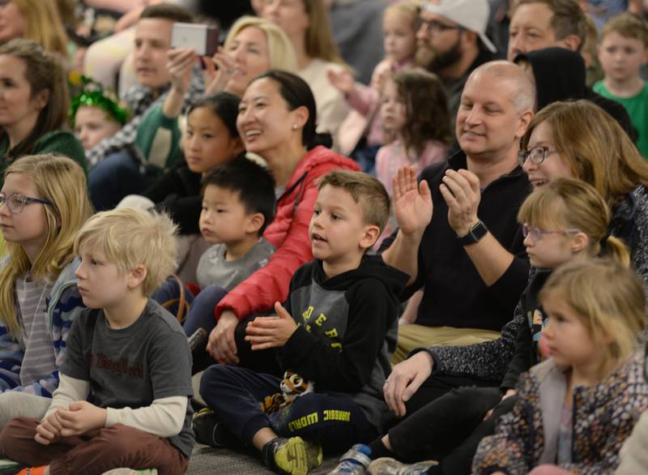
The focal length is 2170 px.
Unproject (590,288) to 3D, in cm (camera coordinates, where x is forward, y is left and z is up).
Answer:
(481, -59, -11)

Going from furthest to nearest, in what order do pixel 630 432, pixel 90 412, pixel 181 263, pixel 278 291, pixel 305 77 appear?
pixel 305 77 > pixel 181 263 > pixel 278 291 > pixel 90 412 > pixel 630 432

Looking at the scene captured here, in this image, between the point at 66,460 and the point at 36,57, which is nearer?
the point at 66,460

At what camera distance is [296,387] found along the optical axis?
6.49 meters

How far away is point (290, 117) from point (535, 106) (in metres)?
0.94

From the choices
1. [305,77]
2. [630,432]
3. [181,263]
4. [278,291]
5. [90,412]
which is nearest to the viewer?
[630,432]

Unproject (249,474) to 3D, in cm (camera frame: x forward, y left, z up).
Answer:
(628, 22, -69)

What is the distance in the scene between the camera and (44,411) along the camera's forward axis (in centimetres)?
629

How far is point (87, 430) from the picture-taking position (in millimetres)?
5776

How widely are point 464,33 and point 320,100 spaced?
3.70 ft

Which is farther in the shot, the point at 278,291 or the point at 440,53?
the point at 440,53

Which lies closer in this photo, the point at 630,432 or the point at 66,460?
the point at 630,432

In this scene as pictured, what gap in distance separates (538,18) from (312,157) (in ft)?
4.25

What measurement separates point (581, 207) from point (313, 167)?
2465 millimetres

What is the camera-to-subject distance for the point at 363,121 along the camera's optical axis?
11.2 meters

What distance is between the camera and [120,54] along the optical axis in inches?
496

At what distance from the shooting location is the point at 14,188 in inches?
269

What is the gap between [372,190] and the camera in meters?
6.58

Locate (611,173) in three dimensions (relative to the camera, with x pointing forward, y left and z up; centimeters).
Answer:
(608, -80, 18)

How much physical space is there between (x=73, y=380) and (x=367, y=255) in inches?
41.9

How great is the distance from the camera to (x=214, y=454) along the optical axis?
672cm

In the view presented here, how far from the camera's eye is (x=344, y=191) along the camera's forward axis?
21.4 feet

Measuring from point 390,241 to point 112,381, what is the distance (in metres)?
1.56
